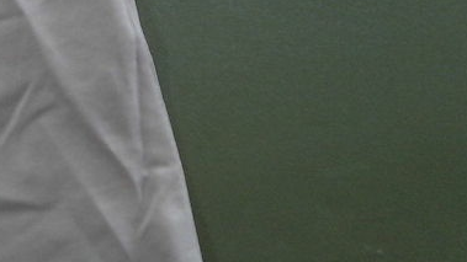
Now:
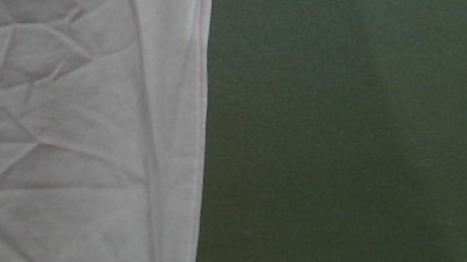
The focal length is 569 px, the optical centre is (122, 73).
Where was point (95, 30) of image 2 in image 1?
out of view
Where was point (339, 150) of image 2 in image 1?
[229, 159]
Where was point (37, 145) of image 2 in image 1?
out of view
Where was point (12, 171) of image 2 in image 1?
out of view
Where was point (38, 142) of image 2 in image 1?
out of view
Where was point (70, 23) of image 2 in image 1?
out of view
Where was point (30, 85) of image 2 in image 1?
out of view
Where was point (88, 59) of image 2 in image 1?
out of view
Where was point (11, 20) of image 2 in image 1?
out of view
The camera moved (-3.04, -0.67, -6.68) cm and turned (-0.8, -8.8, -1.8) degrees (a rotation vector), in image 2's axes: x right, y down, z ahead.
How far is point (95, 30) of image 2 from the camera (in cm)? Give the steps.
Match in image 1: out of view, so can't triangulate
Estimated depth ≈ 23.7 cm
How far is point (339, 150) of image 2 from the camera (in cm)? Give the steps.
Match in image 1: (229, 159)
Lens distortion: small
Corrected for the turn = (229, 159) rotated by (0.8, 8.8, 1.8) degrees = (320, 159)
Parallax in x = 320 − 339 = -19 px
Pixels from centre = 320 − 122 = 198 px
Depth = (focal length × move right − pixels from centre × move ahead) ÷ parallax = (569 × (-3.04) − 198 × (-6.68)) ÷ (-19) = (-1729.76 − (-1322.64)) ÷ (-19) = -407.12 ÷ (-19) = 21.4 cm
